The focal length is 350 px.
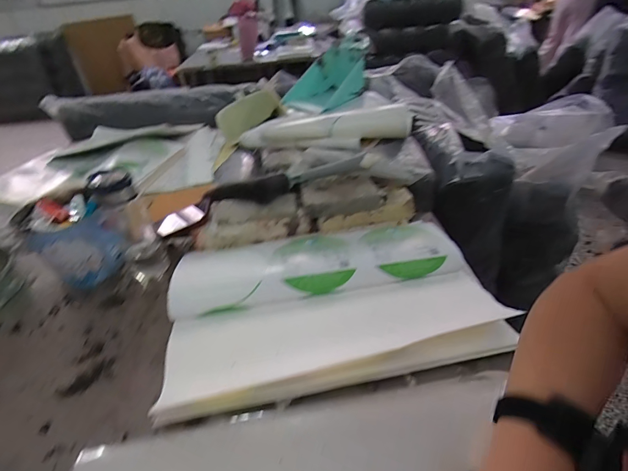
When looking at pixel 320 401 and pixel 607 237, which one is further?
pixel 607 237

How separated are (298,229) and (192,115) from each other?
0.833 meters

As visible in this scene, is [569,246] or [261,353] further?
[569,246]

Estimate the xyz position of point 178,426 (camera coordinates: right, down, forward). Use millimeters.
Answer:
(-158, 223, 409)

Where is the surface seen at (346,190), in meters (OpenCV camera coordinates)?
(0.067, -0.093, 0.722)

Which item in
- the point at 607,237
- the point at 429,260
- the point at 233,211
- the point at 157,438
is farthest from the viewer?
the point at 607,237

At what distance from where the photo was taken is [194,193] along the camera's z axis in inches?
34.37

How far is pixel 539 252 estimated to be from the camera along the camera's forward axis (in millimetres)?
942

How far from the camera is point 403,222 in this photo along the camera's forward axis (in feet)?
2.397

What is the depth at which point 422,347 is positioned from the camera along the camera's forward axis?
1.502 feet

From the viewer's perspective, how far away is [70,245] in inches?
23.23

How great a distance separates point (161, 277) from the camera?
65.2 centimetres

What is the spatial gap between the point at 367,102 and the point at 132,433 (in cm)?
110.7

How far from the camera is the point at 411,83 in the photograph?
1.370 meters

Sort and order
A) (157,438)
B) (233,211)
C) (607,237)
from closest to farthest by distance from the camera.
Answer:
(157,438), (233,211), (607,237)

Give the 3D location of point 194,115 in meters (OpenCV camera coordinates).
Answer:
(-0.439, -0.439, 1.285)

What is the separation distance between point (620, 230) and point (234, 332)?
1.836 metres

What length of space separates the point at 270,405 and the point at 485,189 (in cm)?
67.5

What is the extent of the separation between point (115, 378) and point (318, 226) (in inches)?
16.64

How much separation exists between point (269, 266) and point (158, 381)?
0.763ft

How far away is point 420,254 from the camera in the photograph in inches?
24.22

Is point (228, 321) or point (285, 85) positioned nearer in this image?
point (228, 321)

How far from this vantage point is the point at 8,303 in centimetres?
63.8
